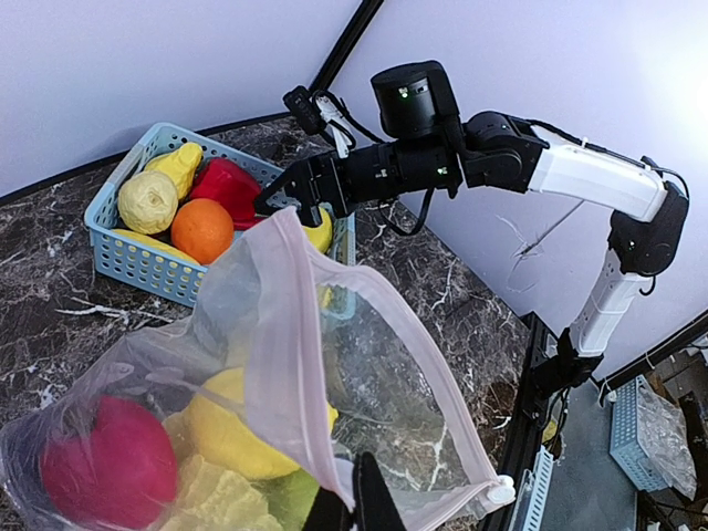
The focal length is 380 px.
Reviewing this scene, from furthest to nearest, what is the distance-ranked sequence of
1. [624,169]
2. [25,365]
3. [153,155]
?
[153,155] > [624,169] > [25,365]

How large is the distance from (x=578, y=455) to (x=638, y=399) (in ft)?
0.923

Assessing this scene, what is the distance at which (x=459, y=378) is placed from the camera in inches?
21.58

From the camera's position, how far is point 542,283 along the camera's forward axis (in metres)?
0.776

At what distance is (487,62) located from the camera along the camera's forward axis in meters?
0.635

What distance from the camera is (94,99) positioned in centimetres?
38.3

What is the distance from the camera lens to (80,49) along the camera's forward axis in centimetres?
31.0

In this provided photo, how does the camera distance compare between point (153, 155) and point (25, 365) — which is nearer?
point (25, 365)

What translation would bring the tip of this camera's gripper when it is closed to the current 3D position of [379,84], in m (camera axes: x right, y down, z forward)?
(0.028, -0.213, 0.213)

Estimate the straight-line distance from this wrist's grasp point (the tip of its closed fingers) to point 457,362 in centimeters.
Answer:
51.9

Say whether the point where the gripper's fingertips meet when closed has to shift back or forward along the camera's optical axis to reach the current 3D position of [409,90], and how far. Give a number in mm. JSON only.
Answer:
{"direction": "forward", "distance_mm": 206}

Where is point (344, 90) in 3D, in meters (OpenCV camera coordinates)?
(0.000, -0.409, 0.814)

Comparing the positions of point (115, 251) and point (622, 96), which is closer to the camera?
point (115, 251)

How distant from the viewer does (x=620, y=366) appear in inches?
29.04

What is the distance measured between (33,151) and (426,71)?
1.514 ft

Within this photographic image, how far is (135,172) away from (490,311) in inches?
25.87

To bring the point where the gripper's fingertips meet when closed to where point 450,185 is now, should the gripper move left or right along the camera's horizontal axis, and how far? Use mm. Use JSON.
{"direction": "right", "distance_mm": 104}

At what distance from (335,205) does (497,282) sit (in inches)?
23.55

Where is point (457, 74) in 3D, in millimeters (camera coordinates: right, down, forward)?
(228, -388, 676)

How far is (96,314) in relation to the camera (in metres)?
0.332

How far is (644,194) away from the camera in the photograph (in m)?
0.320

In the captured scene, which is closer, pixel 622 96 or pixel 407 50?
pixel 622 96

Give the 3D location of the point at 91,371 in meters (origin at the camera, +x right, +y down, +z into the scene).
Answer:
(-0.233, 0.096, 0.287)

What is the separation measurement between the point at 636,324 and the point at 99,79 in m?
1.088

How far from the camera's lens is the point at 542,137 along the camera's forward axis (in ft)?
1.064

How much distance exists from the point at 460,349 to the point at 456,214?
34.1cm

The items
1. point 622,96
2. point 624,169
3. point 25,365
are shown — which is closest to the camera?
point 25,365
